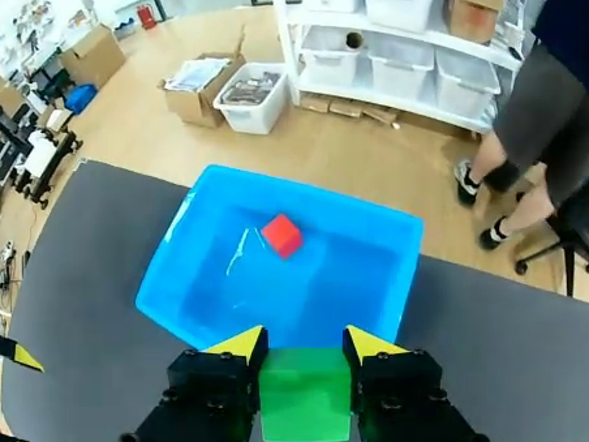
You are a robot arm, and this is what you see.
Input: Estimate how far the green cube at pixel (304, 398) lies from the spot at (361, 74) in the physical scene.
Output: approximately 1404 mm
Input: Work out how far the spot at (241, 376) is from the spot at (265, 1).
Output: approximately 3340 mm
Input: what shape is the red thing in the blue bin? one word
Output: Cube
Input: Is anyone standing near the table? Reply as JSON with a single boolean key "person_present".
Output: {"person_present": true}
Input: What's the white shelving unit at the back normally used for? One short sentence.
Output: It's used for storing bins, boxes and other items.
